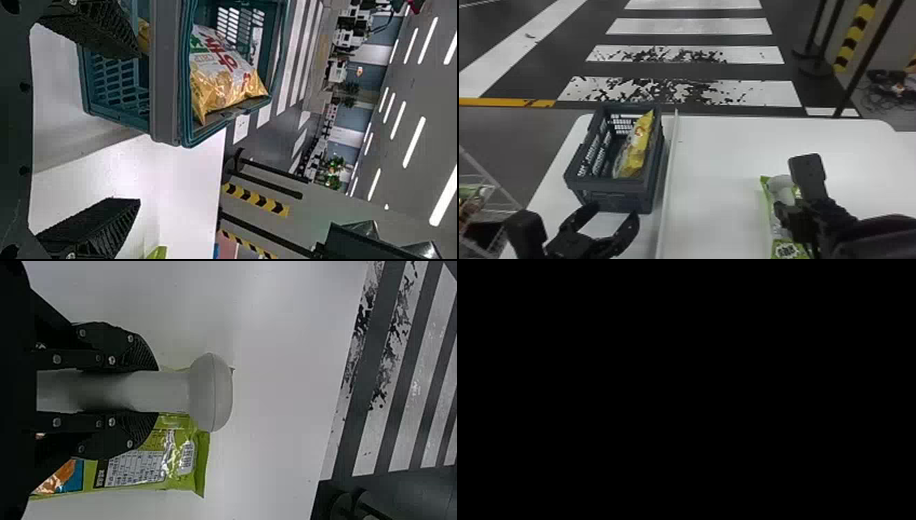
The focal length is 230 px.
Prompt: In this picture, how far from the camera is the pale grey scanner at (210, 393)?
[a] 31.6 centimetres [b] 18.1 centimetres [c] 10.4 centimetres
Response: [b] 18.1 centimetres

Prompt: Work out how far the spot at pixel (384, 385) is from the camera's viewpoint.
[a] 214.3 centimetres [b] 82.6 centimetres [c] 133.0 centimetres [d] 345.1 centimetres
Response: [a] 214.3 centimetres

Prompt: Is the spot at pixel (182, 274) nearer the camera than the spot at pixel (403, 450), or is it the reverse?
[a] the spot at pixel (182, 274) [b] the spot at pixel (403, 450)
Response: [a] the spot at pixel (182, 274)

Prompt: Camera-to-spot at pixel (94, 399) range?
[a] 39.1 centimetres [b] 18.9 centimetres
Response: [b] 18.9 centimetres

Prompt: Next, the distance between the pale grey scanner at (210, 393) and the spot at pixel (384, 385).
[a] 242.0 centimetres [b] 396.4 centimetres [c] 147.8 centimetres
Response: [a] 242.0 centimetres

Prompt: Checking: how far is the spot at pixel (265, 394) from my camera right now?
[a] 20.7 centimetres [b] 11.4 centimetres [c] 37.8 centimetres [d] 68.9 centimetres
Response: [c] 37.8 centimetres

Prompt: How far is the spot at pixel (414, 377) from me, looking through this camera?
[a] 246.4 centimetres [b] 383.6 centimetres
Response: [a] 246.4 centimetres

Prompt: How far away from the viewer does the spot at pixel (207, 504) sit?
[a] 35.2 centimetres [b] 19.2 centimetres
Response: [a] 35.2 centimetres

